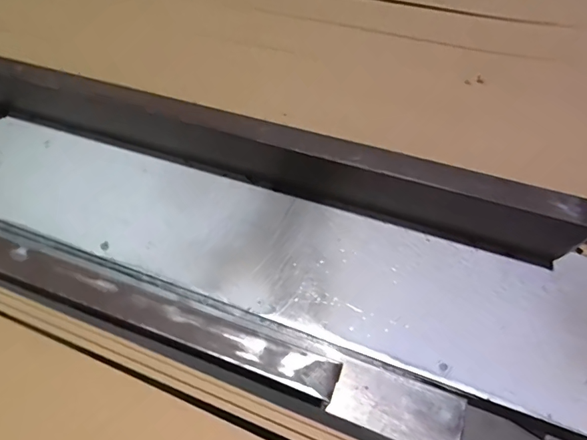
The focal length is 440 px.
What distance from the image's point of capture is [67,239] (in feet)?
1.815

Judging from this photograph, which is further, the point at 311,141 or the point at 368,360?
the point at 311,141

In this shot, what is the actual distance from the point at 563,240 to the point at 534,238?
2.8 centimetres

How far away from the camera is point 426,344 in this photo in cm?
52.4

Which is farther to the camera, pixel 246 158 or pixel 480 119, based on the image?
pixel 480 119

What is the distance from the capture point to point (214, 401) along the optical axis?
40.9 centimetres

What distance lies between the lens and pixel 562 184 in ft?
2.244

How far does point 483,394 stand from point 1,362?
588 mm

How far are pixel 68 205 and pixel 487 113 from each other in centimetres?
61.8

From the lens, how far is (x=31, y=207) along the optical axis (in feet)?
1.886

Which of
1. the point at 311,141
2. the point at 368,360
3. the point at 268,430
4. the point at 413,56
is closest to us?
the point at 268,430

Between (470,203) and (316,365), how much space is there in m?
0.275

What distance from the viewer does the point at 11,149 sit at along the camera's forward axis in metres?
0.622

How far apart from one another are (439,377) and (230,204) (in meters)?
0.327

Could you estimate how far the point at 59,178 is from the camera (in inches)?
23.57

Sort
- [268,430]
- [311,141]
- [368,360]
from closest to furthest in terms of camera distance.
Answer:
[268,430] < [368,360] < [311,141]

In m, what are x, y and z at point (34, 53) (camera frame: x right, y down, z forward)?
(-0.391, -0.254, 0.618)

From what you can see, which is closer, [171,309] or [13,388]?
[171,309]

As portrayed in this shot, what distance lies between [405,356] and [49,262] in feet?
1.365

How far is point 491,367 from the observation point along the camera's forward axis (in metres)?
0.521

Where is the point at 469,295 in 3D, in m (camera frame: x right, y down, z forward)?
(0.207, 0.092, 0.563)

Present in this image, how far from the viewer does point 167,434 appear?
0.592 m

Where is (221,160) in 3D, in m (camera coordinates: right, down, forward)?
(-0.105, -0.084, 0.618)
